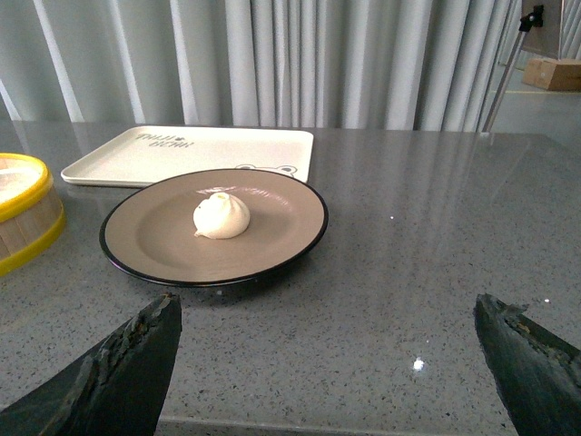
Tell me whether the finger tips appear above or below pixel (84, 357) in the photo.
above
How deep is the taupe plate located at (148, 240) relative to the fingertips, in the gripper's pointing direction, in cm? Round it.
23 centimetres
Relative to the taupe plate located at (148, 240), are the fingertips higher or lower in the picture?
lower
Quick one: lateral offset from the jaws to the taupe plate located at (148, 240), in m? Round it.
0.15 metres left
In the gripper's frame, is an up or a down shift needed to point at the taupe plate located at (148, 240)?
down
